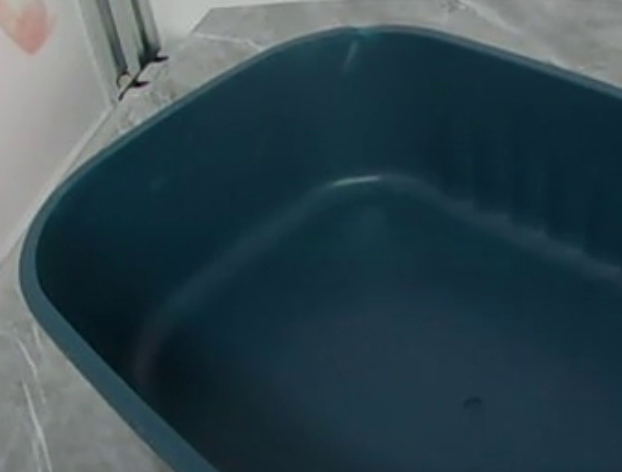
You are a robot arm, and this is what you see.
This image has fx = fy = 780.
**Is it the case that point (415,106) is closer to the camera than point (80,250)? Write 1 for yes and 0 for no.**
0

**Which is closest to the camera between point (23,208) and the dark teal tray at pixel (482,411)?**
dark teal tray at pixel (482,411)

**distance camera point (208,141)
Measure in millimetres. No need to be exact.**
270

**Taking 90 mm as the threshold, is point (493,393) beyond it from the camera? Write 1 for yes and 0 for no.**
1

